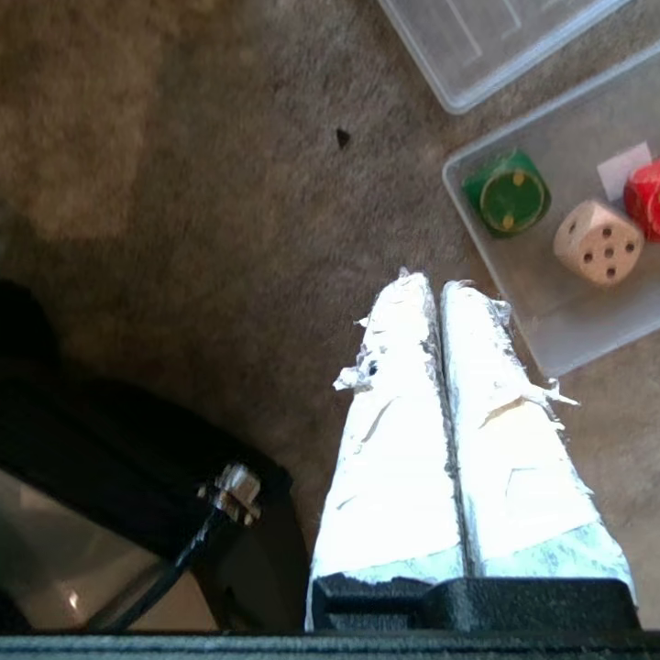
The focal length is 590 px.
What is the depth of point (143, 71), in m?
0.439
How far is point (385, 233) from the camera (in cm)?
48.0
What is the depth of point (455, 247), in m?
0.483
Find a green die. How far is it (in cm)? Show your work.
Location: (506, 191)
Edges: (490, 164), (528, 226)
Size in pixels = sqrt((528 - 490)**2 + (226 - 164)**2) = 73 px
True size ~ 5.2 cm
Depth = focal length * true size / size in pixels = 590 * 5.2 / 73 = 42.0 cm
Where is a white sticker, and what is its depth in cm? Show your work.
Location: (616, 168)
Edges: (602, 184), (652, 159)
Size in pixels = sqrt((652 - 602)**2 + (184 - 159)**2) = 56 px
True size ~ 4.1 cm
Depth = focal length * true size / size in pixels = 590 * 4.1 / 56 = 43.2 cm
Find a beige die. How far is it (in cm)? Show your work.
Location: (599, 236)
Edges: (563, 222), (635, 265)
Size in pixels = sqrt((635 - 563)**2 + (265 - 222)**2) = 84 px
True size ~ 6.1 cm
Depth = focal length * true size / size in pixels = 590 * 6.1 / 84 = 42.8 cm
